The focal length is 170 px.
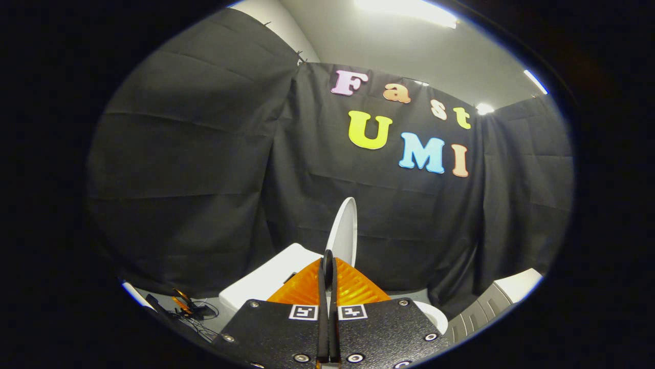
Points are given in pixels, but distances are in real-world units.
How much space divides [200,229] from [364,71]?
1.802 m

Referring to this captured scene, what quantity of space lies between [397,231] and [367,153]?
656mm

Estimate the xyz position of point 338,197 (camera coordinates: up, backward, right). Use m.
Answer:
(-0.046, -1.093, 0.034)

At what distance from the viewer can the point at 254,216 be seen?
0.898m

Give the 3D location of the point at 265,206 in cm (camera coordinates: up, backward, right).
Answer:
(-11.4, -102.4, -44.2)

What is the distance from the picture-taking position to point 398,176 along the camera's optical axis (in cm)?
109.8

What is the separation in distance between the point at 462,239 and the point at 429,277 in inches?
17.49

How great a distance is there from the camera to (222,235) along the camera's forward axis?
0.693m

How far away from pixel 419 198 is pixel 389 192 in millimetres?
240

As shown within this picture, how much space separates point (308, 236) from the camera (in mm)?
1066

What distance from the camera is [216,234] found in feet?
2.149

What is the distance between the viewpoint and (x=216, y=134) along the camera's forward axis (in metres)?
0.596

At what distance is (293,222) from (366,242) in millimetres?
512

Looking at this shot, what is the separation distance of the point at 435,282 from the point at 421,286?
0.131 m

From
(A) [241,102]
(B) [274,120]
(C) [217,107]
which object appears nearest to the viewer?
(C) [217,107]

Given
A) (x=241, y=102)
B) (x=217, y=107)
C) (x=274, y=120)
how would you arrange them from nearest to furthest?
(x=217, y=107)
(x=241, y=102)
(x=274, y=120)

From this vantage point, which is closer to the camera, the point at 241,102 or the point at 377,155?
the point at 241,102

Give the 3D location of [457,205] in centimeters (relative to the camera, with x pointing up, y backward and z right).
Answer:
(-13.0, -105.8, 98.3)

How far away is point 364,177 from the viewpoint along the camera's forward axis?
3.616ft

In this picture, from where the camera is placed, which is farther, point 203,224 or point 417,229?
point 417,229

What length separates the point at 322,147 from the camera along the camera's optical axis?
1.091 metres

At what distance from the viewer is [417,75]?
1224 millimetres

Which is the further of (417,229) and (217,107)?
(417,229)
